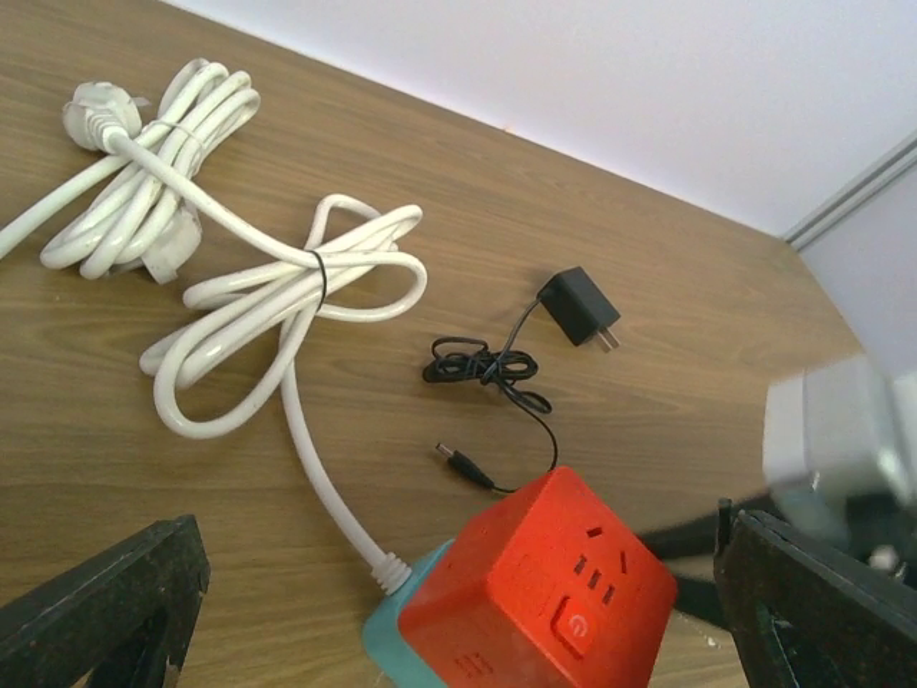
If the camera were focused on the red cube socket, would switching to the black plug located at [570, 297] mean focusing nearer?
no
Someone says the red cube socket is nearer to the camera than the black plug. Are they right?
yes
